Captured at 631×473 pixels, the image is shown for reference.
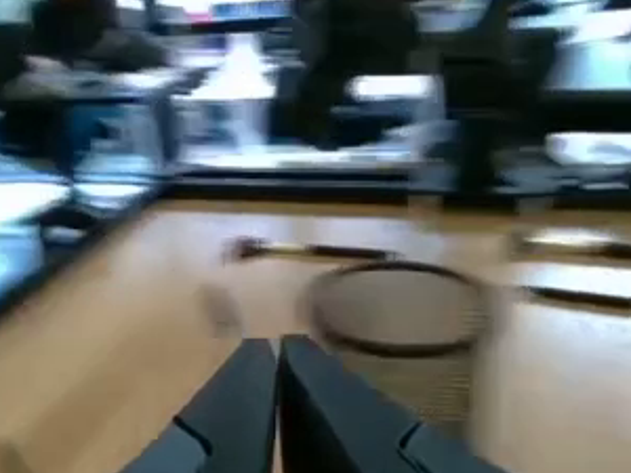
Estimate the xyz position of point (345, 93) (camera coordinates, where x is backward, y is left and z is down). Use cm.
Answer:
(-55.2, -2.2, -11.3)

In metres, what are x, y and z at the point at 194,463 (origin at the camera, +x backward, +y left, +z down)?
(-0.063, 0.012, 0.022)

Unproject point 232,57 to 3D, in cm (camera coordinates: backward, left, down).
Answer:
(-326.4, 40.6, -85.6)

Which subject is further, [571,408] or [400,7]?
[400,7]

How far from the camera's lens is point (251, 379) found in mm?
86

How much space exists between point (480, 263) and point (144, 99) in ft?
5.651

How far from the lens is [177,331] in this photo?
508 millimetres

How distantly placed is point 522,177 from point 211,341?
0.404m

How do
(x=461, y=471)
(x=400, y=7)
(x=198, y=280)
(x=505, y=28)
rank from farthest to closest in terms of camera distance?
(x=505, y=28) > (x=198, y=280) > (x=400, y=7) > (x=461, y=471)

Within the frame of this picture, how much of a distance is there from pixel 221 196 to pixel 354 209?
0.536 ft

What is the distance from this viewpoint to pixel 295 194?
793mm

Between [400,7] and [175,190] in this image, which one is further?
[175,190]

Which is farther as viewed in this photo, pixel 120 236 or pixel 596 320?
pixel 120 236

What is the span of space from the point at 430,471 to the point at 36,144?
3041 mm

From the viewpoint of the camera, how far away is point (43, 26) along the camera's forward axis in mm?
2790

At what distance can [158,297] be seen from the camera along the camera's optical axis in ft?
1.838

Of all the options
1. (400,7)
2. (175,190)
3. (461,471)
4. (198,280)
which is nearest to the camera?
(461,471)

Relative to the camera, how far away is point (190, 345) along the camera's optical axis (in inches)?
19.16

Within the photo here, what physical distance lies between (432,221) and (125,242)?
12.33 inches

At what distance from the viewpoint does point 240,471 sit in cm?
6.3

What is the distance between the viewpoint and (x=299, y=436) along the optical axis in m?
0.088

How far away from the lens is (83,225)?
674 millimetres

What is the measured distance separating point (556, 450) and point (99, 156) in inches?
115.71
